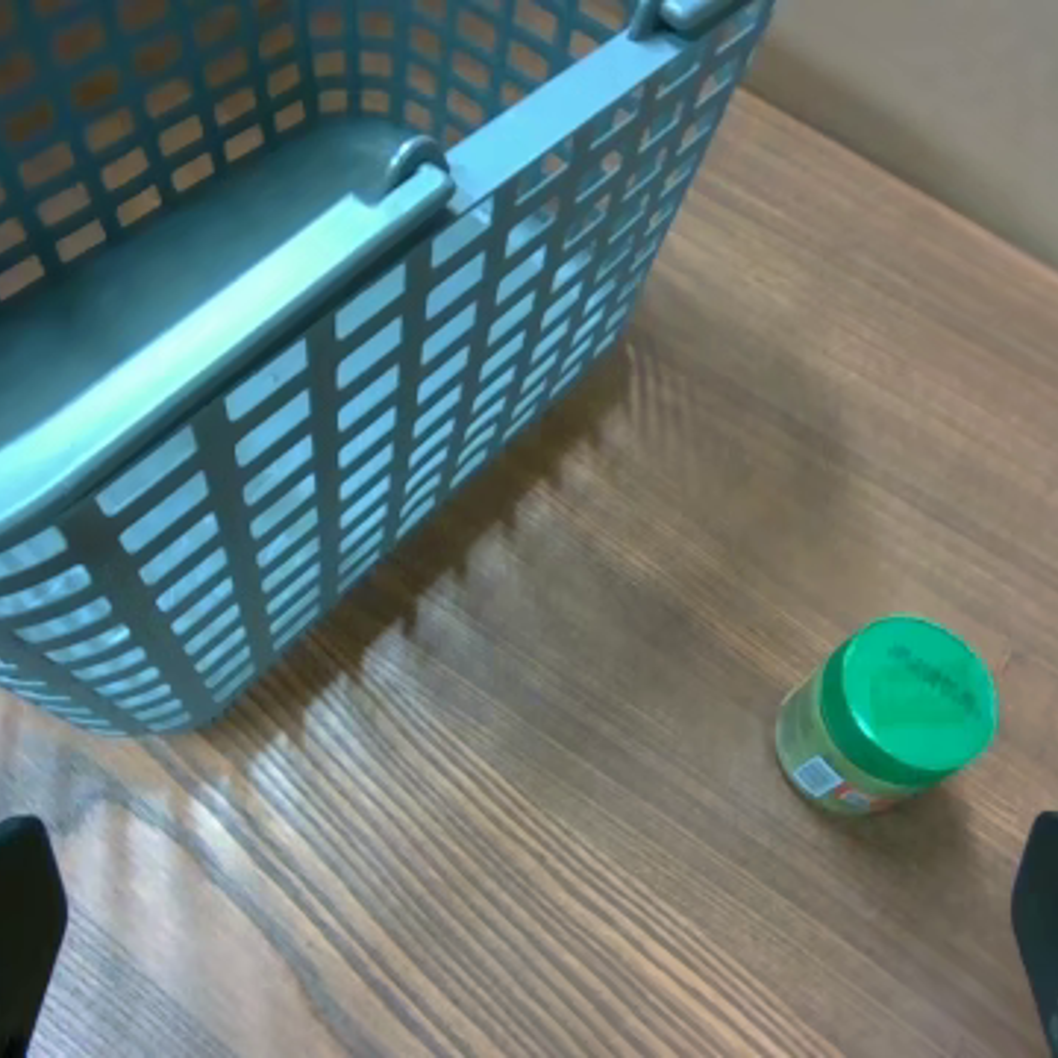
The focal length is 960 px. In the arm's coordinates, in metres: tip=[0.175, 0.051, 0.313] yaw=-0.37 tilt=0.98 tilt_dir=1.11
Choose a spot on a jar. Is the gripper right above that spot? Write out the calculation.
Jar: at (889, 718)
Spot straight below the gripper: (431, 1016)
Gap right in the picture ≈ 0.170 m
Gap up in the picture ≈ 0.104 m
Picture right, in the arm's axes = (cos(yaw), sin(yaw)) = (cos(-0.37), sin(-0.37)) = (0.932, -0.362)
Picture up, in the arm's axes = (-sin(yaw), cos(yaw)) = (0.362, 0.932)
Move = gap right × picture right + gap up × picture up = 0.170 × (0.932, -0.362) + 0.104 × (0.362, 0.932) = (0.196, 0.035) m
Goal = tip + move = (0.175, 0.051) + (0.196, 0.035) = (0.371, 0.086) m
Length of the move = √(0.196² + 0.035²) = 0.199 m
Lined up (within 0.02 m)? 0.199 ≥ 0.02, so no
